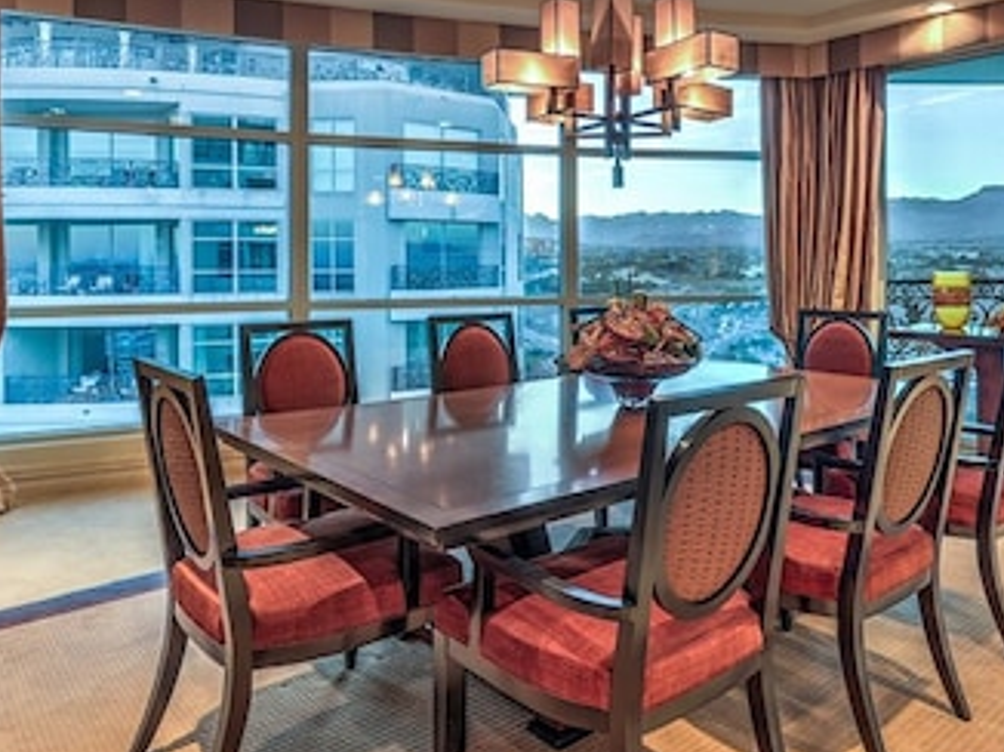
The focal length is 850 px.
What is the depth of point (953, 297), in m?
4.383
